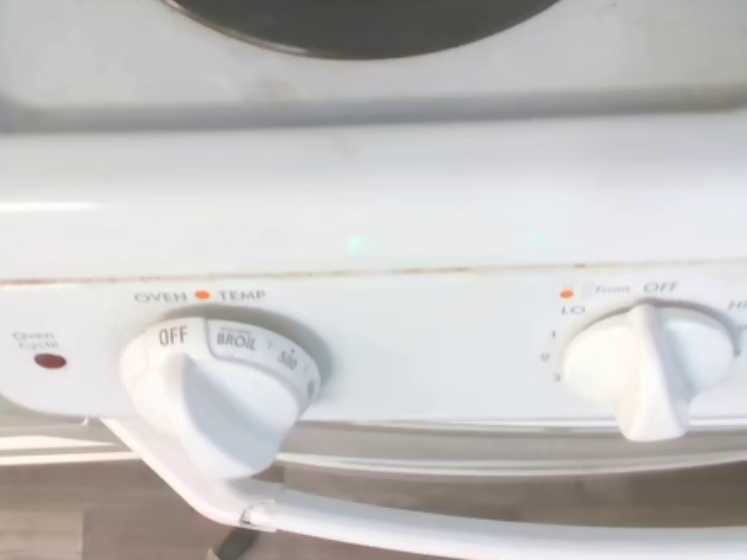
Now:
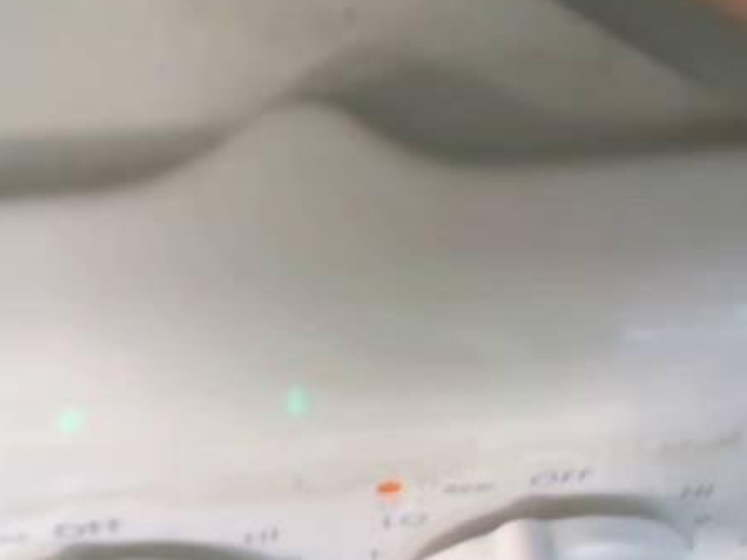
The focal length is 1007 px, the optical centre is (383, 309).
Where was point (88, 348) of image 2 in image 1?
[717, 178]
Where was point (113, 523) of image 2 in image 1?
[673, 285]
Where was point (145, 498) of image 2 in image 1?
[698, 269]
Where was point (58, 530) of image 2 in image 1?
[645, 286]
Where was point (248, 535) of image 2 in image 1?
[731, 303]
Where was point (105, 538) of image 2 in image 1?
[663, 295]
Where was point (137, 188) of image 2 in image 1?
[737, 107]
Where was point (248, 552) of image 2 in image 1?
[725, 316]
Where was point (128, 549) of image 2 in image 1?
[672, 303]
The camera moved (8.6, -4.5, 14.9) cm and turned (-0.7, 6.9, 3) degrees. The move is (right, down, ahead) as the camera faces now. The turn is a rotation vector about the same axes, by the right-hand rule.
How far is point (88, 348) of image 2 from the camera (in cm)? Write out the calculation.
In image 1: (717, 178)
Lens distortion: small
Without the rotation = (717, 178) rotated by (0.7, -6.9, -3) degrees = (580, 156)
Shift in x = 580 - 88 = 492 px
Pixels from centre = 580 - 383 = 197 px
Depth = (focal length · move right - pixels from centre · move ahead) / shift = (1007 · 8.6 - 197 · 14.9) / 492 = (8660.2 - 2935.3) / 492 = 5724.9 / 492 = 11.6 cm
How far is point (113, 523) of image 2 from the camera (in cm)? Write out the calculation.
In image 1: (673, 285)
Lens distortion: small
Without the rotation = (673, 285) rotated by (0.7, -6.9, -3) degrees = (544, 262)
Shift in x = 544 - 113 = 431 px
Pixels from centre = 544 - 383 = 161 px
Depth = (focal length · move right - pixels from centre · move ahead) / shift = (1007 · 8.6 - 161 · 14.9) / 431 = (8660.2 - 2398.9) / 431 = 6261.3 / 431 = 14.5 cm
